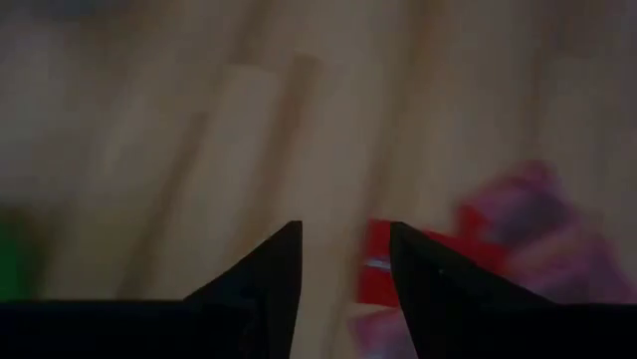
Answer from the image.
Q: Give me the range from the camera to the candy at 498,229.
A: About 258mm
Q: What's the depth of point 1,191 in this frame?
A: About 231mm
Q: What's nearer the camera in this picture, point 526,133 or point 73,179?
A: Point 73,179
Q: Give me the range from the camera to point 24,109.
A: About 240mm
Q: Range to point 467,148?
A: About 270mm
